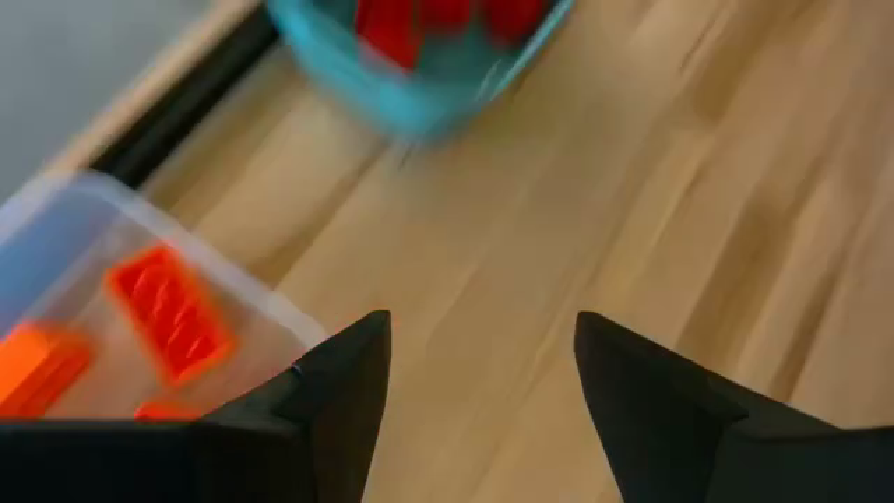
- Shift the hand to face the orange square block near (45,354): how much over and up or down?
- 7.8 inches to the left / 2.3 inches down
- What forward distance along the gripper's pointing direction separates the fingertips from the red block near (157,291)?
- 4.1 inches
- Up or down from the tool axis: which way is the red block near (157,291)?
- down
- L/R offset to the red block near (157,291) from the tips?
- 6.1 inches to the left
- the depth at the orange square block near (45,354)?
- 8.2 inches
